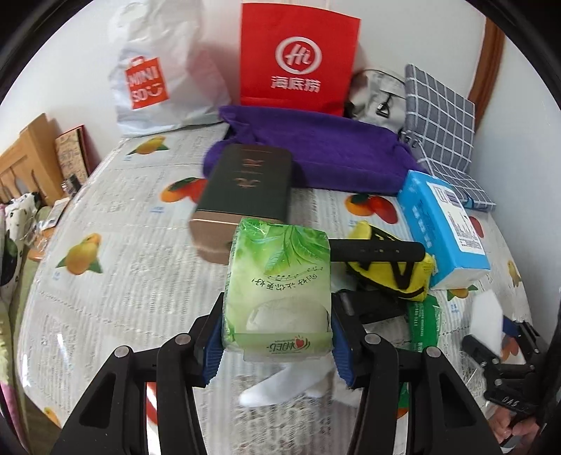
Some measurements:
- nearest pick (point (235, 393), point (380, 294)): point (235, 393)
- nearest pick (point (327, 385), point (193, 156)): point (327, 385)
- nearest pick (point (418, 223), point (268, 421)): point (268, 421)
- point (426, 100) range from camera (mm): 290
